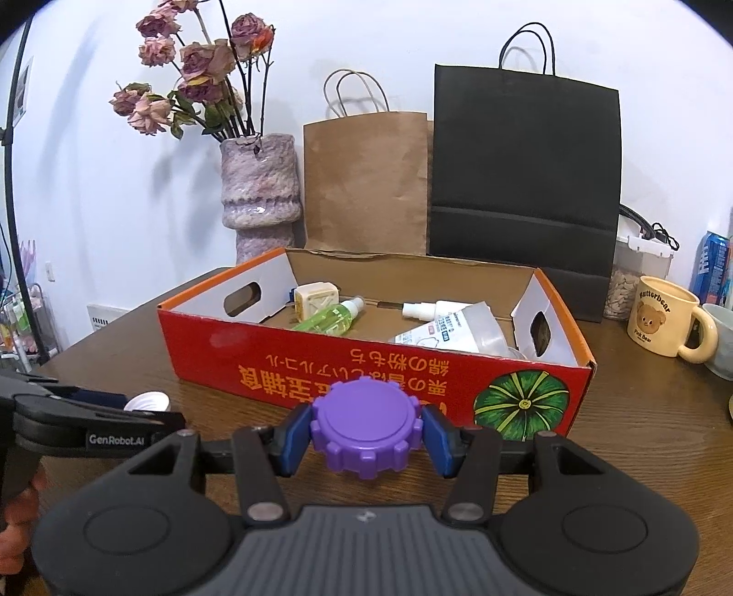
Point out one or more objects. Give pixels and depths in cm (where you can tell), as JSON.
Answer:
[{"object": "plastic pouch", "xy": [458, 330], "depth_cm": 22.8}, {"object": "blue can", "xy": [713, 266]}, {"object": "bear mug", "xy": [664, 317]}, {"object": "green bottle", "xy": [332, 314], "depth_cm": 34.1}, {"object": "black paper bag", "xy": [522, 184], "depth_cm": 36.5}, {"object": "red cardboard box", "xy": [321, 362], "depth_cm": 21.6}]

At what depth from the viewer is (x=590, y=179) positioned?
32.8 centimetres

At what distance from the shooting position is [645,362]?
0.967ft

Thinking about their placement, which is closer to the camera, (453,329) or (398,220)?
(453,329)

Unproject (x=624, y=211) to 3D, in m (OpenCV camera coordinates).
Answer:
(0.348, -0.162, 0.343)

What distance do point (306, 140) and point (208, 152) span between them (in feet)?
0.837

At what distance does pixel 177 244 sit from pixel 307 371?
673mm

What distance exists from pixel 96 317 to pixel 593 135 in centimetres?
142.9

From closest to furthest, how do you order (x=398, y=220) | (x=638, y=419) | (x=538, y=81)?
(x=638, y=419), (x=538, y=81), (x=398, y=220)

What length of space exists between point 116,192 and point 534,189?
989 mm

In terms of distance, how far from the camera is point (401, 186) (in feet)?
1.490

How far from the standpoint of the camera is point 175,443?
0.078 m

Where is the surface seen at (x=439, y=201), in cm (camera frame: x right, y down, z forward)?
(9.0, -16.4, 40.6)

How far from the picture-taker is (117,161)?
25.74 inches

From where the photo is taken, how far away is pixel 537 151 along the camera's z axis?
1.117ft

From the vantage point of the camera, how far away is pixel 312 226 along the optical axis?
0.538m

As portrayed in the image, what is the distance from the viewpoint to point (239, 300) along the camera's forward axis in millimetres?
354

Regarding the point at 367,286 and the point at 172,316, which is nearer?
the point at 172,316
